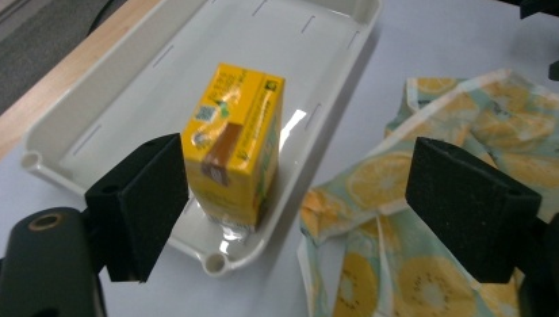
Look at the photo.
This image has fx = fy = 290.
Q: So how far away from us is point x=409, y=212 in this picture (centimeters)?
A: Approx. 18.2 centimeters.
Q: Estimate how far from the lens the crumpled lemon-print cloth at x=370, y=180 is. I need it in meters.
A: Approx. 0.187 meters.
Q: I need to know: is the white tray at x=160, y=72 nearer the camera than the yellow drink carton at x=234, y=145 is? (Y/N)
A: N.
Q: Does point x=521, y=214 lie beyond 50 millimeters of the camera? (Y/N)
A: Y.
